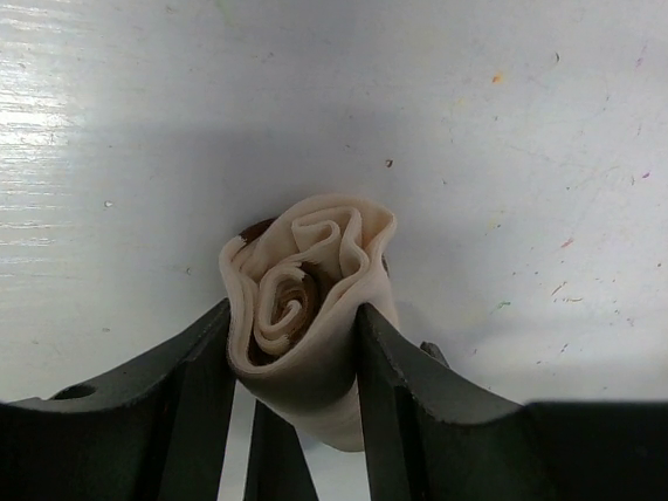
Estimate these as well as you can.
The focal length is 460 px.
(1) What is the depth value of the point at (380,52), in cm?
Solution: 13.2cm, roughly.
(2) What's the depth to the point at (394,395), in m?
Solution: About 0.076m.
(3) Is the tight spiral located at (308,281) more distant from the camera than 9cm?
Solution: yes
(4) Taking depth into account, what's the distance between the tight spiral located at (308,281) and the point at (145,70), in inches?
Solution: The distance is about 2.9in.
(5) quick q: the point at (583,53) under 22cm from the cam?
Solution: yes
